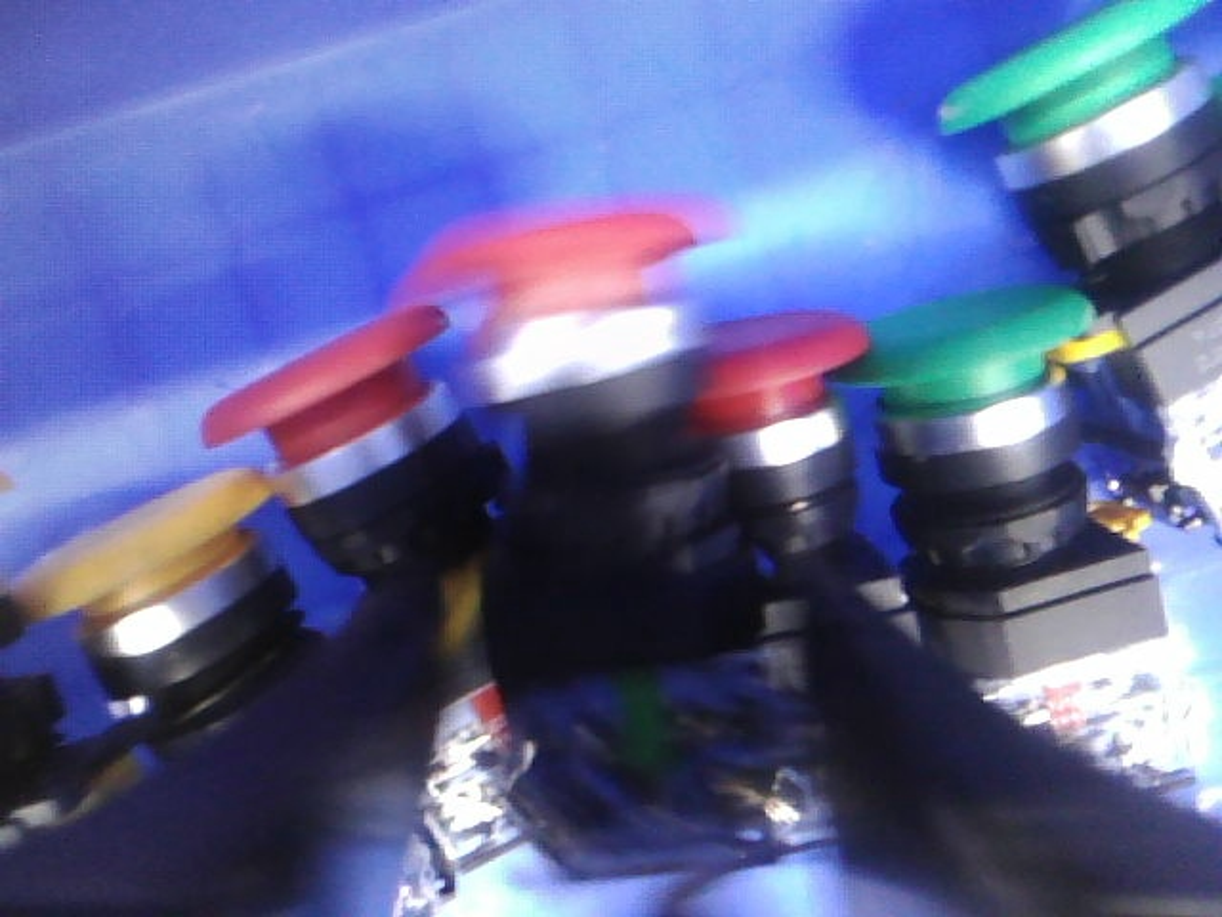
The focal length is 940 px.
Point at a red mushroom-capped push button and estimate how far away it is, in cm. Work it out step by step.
Location: (770, 362)
Edge pixels: (770, 314), (788, 419)
Size in pixels = sqrt((788 - 770)**2 + (419 - 314)**2) = 107 px
Real size ~ 1.4 cm
Distance from the camera = focal length * real size / size in pixels = 940 * 1.4 / 107 = 12.3 cm
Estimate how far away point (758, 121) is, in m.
0.147
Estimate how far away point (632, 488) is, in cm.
9.7
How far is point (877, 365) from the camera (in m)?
0.124
